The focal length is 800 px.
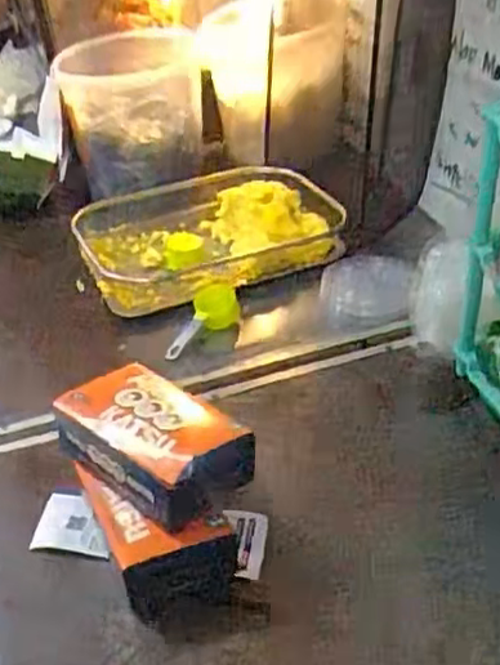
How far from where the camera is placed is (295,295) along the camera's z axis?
3.654ft

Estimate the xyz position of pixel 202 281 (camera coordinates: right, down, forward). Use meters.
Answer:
(-0.067, -0.070, 1.135)

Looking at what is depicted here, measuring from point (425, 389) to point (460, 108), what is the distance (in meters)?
0.36

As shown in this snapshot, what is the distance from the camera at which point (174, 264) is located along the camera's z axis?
118.5 cm

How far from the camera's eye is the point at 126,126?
1.28 meters

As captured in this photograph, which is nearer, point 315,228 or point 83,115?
point 315,228

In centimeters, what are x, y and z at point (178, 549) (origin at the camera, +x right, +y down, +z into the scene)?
(-6.3, 19.1, 69.2)

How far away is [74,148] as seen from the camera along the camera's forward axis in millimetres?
1393

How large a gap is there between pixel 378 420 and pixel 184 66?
0.86m

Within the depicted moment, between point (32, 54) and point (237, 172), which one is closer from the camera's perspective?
point (237, 172)

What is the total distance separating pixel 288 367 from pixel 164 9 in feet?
2.56

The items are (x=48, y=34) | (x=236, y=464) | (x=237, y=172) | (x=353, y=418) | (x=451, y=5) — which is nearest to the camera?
(x=236, y=464)

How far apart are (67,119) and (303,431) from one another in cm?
75.5

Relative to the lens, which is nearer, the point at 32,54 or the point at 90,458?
the point at 90,458

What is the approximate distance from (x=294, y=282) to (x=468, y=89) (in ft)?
1.04

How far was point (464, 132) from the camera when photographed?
1.08m

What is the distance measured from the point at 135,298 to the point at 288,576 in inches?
17.49

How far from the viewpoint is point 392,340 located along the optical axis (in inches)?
39.73

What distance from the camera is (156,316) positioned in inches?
43.30

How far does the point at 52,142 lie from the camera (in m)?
1.45

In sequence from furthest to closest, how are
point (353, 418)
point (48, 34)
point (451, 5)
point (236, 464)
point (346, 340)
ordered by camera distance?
point (48, 34) > point (451, 5) > point (346, 340) > point (353, 418) > point (236, 464)

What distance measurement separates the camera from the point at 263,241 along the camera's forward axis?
3.771 ft

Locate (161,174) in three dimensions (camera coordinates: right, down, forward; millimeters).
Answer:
(-150, -263, 1375)
